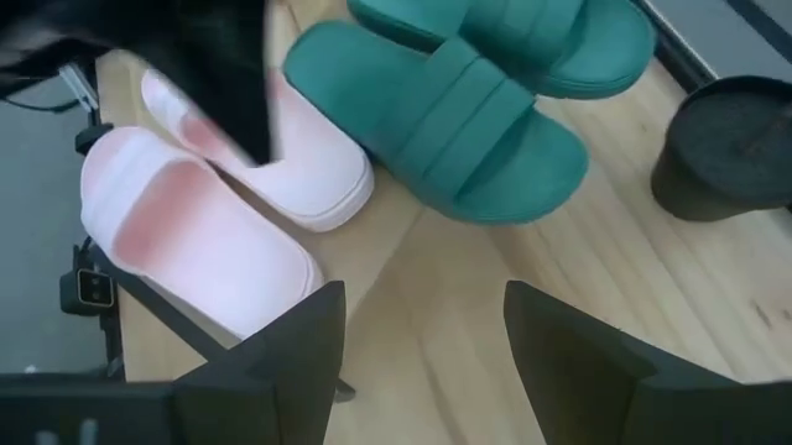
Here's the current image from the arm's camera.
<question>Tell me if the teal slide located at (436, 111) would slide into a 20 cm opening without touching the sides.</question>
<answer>Yes</answer>
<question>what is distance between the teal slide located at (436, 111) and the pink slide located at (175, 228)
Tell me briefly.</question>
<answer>21.1 cm</answer>
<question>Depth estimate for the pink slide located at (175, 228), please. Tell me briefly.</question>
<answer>Estimated at 30.1 cm.</answer>
